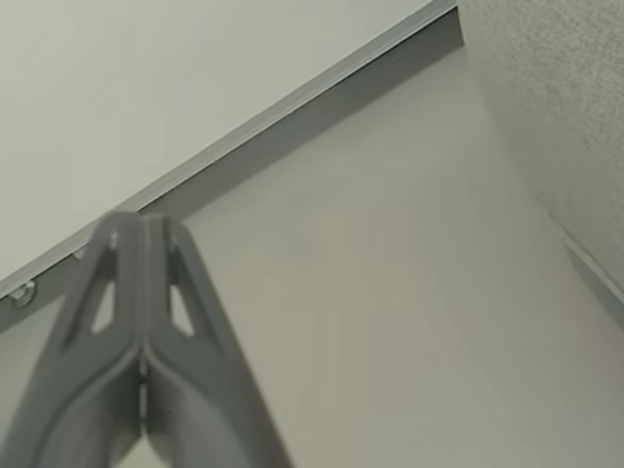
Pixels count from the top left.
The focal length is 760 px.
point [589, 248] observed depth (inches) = 17.8
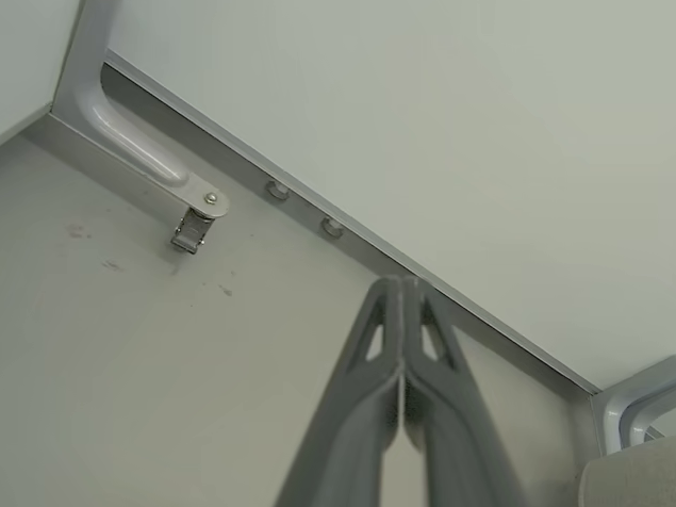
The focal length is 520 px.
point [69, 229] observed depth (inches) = 23.3
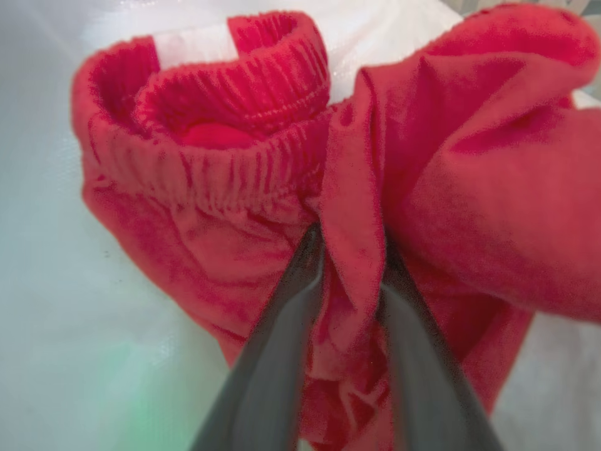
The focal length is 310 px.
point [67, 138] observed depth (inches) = 3.9
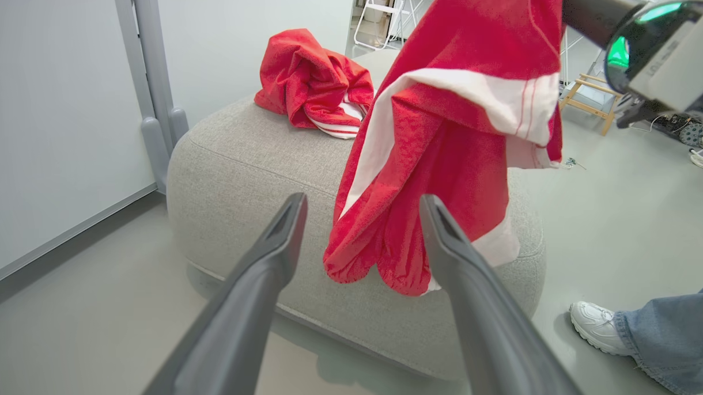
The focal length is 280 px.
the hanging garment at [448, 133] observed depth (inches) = 7.4
